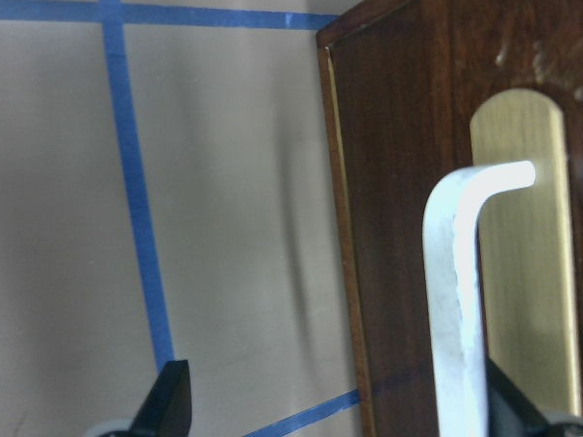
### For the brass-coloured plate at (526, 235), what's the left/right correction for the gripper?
67 millimeters right

